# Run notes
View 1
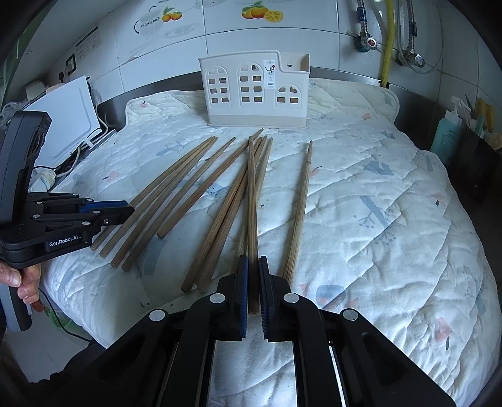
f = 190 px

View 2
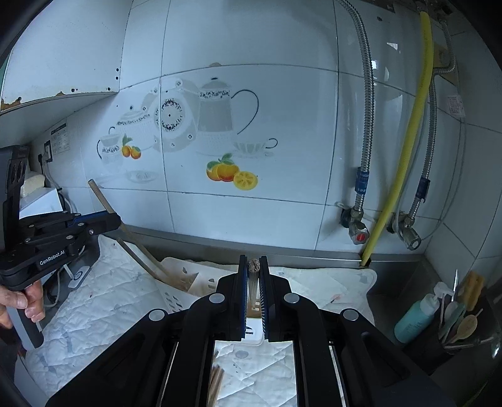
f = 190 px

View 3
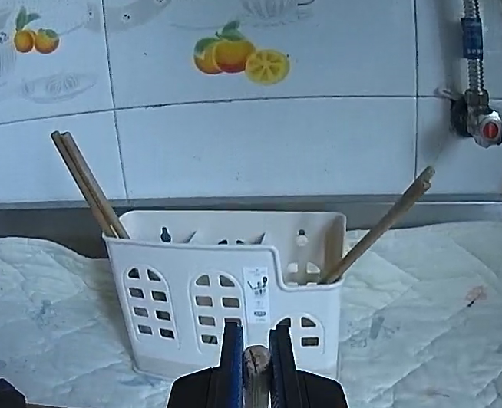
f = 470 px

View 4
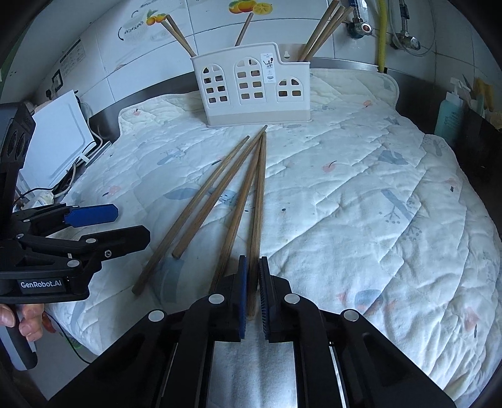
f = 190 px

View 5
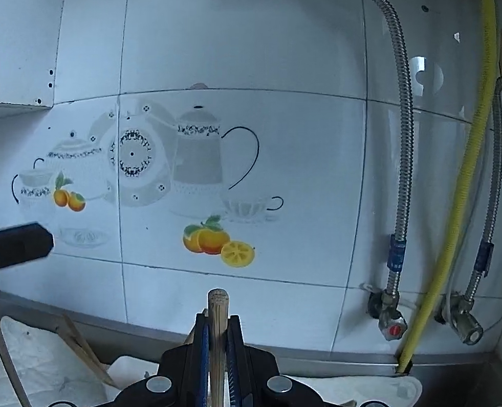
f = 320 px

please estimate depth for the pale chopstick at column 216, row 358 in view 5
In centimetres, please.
10.9 cm
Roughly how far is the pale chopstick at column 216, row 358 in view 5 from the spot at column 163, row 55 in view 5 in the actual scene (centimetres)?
39.5 cm
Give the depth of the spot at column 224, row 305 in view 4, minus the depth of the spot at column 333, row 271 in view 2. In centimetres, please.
-30.1 cm
